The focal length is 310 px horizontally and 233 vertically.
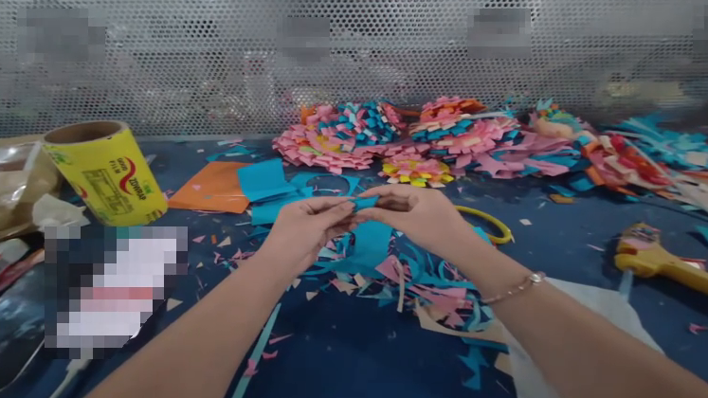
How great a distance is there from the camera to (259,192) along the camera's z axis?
17.71 inches

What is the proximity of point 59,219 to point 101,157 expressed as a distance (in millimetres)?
141

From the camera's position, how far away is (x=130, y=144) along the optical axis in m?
0.315

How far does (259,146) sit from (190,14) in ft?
2.651

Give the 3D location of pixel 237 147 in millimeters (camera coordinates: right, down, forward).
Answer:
(-242, -141, 596)

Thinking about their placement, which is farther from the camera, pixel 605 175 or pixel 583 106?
pixel 583 106

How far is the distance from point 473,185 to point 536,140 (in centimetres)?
16.9

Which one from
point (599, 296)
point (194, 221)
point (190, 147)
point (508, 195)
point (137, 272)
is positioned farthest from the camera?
point (190, 147)

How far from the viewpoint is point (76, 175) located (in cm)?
29.2

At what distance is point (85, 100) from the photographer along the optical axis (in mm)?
749

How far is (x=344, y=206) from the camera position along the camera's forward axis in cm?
31.9

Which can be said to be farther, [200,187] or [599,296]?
[200,187]

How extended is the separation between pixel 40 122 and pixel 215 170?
1.866 feet

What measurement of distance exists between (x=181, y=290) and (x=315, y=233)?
0.164m

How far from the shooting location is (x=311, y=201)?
1.047ft

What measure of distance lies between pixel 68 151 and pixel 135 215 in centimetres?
13.5

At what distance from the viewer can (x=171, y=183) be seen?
0.470 meters

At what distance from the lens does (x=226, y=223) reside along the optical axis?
0.402m

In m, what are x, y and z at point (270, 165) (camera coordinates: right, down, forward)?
(-0.131, -0.070, 0.464)

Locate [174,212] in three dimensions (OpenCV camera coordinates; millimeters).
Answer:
(-257, 26, 413)

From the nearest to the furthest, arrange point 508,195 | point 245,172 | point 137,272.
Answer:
point 137,272
point 245,172
point 508,195

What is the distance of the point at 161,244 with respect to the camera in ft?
1.142

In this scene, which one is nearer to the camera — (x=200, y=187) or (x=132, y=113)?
(x=200, y=187)
